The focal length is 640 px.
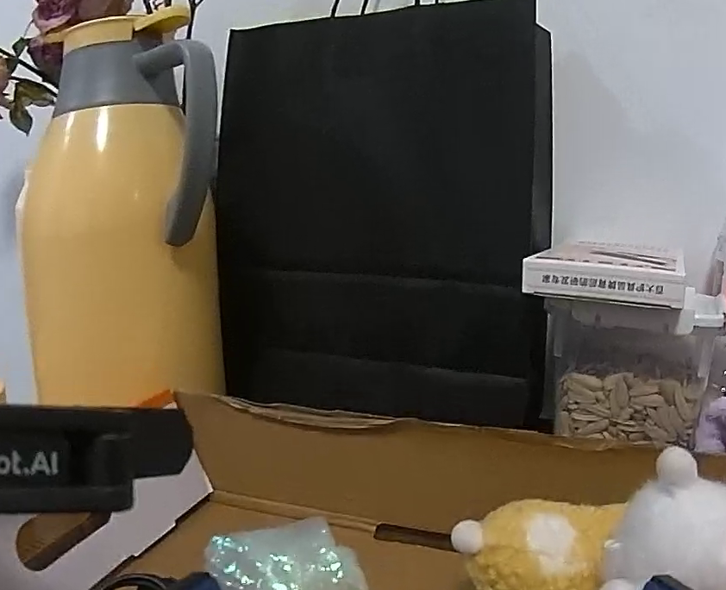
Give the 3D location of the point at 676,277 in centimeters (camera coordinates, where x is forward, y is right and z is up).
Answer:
(33.3, 17.5, 1.6)

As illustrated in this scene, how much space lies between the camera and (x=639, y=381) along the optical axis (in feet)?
1.261

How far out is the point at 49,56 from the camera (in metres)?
0.448

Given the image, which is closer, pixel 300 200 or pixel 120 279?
pixel 120 279

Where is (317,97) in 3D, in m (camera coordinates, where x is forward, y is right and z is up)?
(0.476, -0.036, 0.153)

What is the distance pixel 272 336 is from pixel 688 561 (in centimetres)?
38.9

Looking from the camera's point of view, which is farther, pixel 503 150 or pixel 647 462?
pixel 503 150

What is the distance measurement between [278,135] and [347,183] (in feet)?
0.243

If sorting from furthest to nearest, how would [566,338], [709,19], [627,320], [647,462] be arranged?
[709,19] > [566,338] > [627,320] > [647,462]

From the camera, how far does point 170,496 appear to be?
0.345m

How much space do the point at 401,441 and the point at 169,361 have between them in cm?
16.4

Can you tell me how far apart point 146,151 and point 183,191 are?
0.159 feet

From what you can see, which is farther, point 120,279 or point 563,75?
point 563,75

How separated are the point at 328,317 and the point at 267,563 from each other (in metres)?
0.278

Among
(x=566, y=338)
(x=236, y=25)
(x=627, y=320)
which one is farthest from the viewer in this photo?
(x=236, y=25)

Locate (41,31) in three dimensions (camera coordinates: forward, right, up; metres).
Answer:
(0.430, -0.252, 0.218)

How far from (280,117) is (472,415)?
27.1 centimetres

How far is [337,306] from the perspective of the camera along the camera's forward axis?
479 millimetres

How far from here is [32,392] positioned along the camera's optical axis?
802 mm

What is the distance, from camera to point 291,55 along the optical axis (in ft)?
1.583

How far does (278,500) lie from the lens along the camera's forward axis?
1.182ft

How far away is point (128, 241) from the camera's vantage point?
374 millimetres

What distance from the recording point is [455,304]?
439 millimetres
